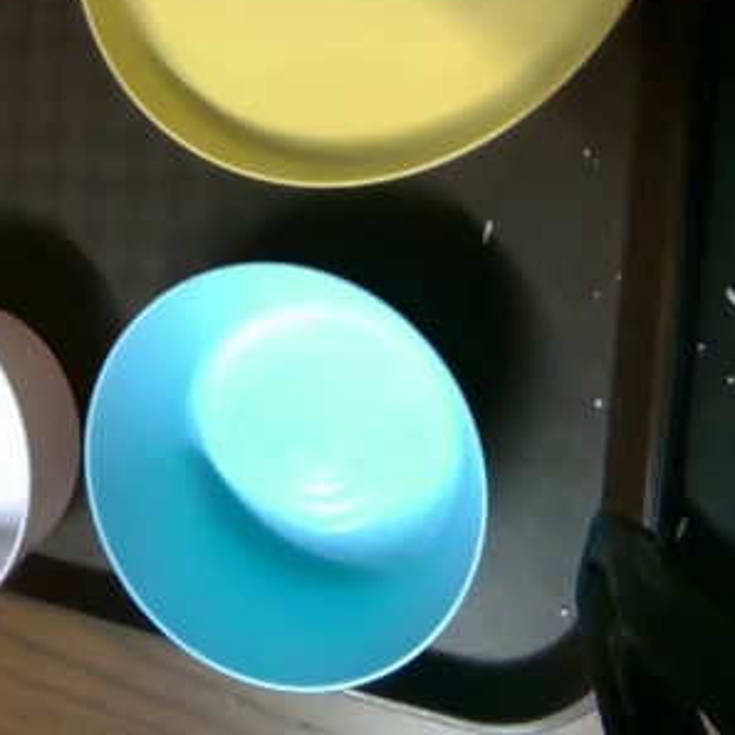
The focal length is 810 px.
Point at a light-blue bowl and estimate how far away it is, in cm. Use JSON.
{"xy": [283, 461], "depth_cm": 27.0}
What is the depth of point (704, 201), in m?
0.222
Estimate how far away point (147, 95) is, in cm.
27.3
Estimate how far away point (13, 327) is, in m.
0.303
